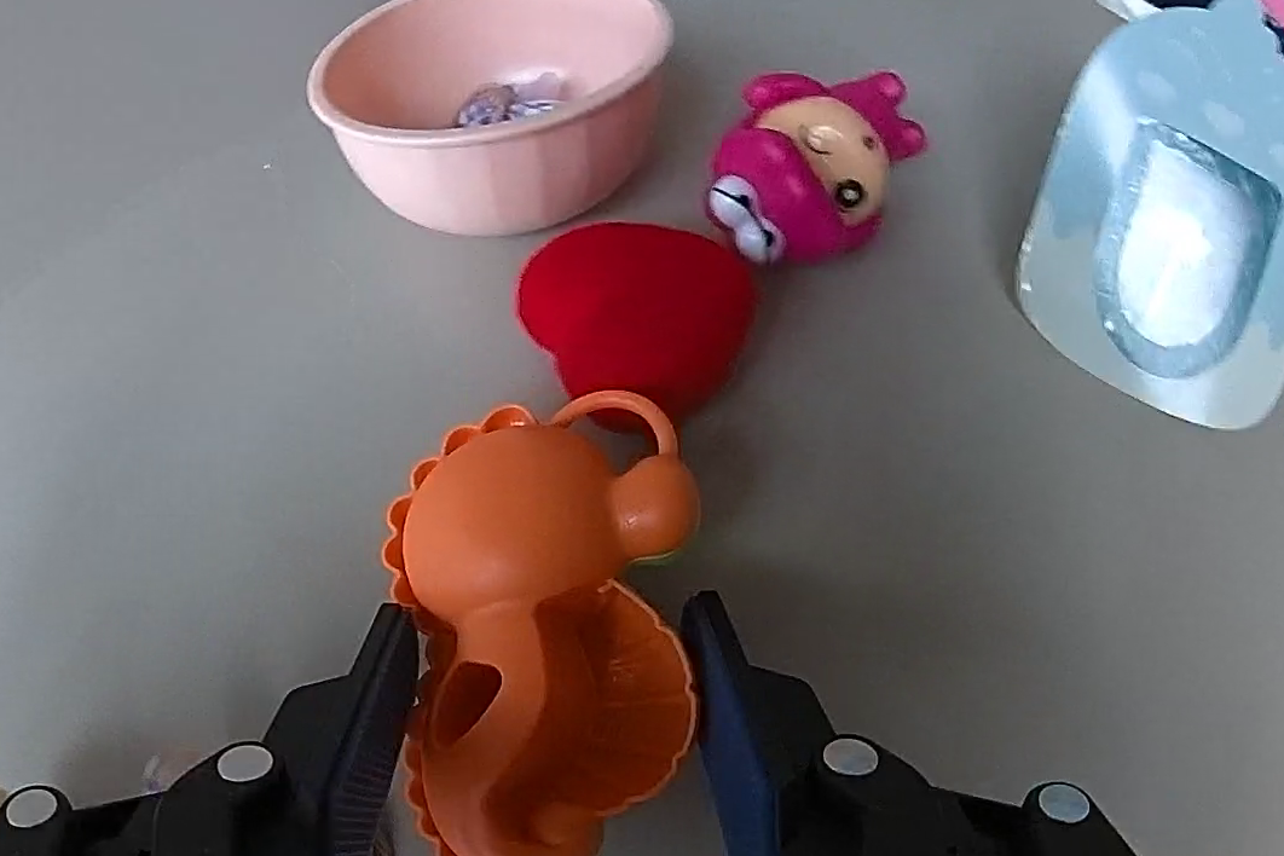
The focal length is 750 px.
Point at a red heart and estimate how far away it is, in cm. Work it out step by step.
Location: (645, 311)
Endpoints: (516, 288), (744, 340)
Size in the image = √((744 - 516)² + (340 - 288)²) = 234 px
Actual size ≈ 4.6 cm
Depth = focal length × actual size / size in the image = 750 × 4.6 / 234 = 14.7 cm
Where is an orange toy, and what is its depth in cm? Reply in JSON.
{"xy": [557, 704], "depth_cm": 9.7}
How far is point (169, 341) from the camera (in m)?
0.18
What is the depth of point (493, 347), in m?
0.16
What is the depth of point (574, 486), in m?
0.11
